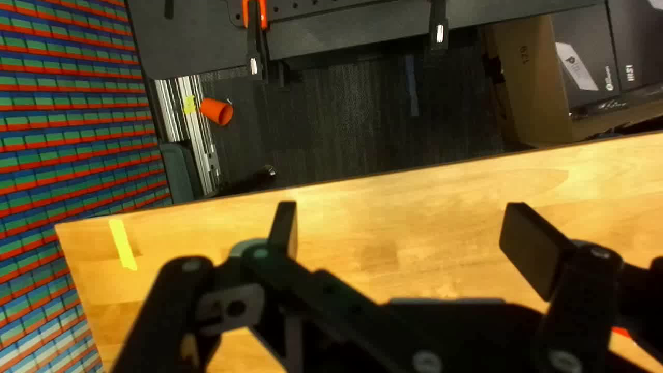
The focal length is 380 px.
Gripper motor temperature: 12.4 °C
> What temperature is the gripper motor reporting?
The gripper motor is reporting 12.4 °C.
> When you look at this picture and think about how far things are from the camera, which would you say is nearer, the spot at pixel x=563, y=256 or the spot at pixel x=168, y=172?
Going with the spot at pixel x=563, y=256.
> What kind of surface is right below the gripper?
A light wooden tabletop
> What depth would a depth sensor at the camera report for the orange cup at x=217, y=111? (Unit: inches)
I'd estimate 50.6 in.
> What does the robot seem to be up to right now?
Hovering open grippers over a table
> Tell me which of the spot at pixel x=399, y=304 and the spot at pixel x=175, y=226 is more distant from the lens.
I think the spot at pixel x=175, y=226.
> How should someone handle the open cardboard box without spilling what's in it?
Keep it upright and support its base
